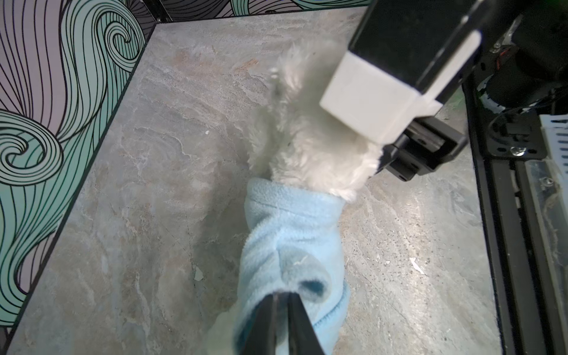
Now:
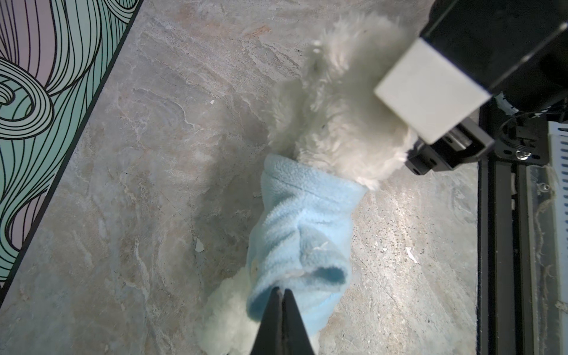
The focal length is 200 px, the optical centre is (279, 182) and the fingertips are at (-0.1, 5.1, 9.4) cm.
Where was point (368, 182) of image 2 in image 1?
[343, 193]
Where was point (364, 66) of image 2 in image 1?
[316, 84]
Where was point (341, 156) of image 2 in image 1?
[309, 169]
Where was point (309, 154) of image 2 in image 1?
[281, 172]
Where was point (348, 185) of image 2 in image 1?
[321, 197]
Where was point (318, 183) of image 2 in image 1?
[291, 200]
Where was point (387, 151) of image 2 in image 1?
[354, 159]
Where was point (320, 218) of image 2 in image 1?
[300, 235]
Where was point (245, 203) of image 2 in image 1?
[242, 226]
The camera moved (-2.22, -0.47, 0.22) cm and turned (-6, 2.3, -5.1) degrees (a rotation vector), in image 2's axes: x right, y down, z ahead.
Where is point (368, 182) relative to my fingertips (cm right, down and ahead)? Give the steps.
Same point in image 1: (343, 193)
Lens distortion: small
With the camera's turn undone = (343, 193) rotated by (6, -2.3, 5.1) degrees = (334, 177)
Parallax in x = 334 − 368 = -34 px
Pixels from centre = 334 − 279 = 55 px
Depth = (focal length × move right − pixels from centre × move ahead) / parallax = (200 × (-2.22) − 55 × 0.22) / (-34) = (-444 − 12.1) / (-34) = -456.1 / (-34) = 13.4 cm
Right of the camera = (x − centre x) × depth / focal length = (368 − 279) × 13.4 / 200 = 6.0 cm
Down from the camera = (y − centre y) × depth / focal length = (182 − 182) × 13.4 / 200 = 0.0 cm
From the fingertips = (right, down, depth) − fingertips = (6.0, 0.0, 13.4) − (-0.1, 5.1, 9.4) = (6.1, -5.1, 4.0) cm
Between the fingers? no
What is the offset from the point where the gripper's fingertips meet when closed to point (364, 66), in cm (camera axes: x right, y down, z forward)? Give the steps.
Same point in image 1: (316, 84)
Lens distortion: small
With the camera's turn undone = (316, 84) rotated by (6, -2.3, 5.1) degrees = (320, 61)
Parallax in x = 320 − 364 = -44 px
Pixels from centre = 320 − 279 = 41 px
Depth = (focal length × move right − pixels from centre × move ahead) / parallax = (200 × (-2.22) − 41 × 0.22) / (-44) = (-444 − 9.02) / (-44) = -453.02 / (-44) = 10.3 cm
Right of the camera ≈ 4.4 cm
Down from the camera ≈ -5.6 cm
From the fingertips = (right, down, depth) − fingertips = (4.4, -5.6, 10.3) − (-0.1, 5.1, 9.4) = (4.5, -10.7, 0.9) cm
Between the fingers? no
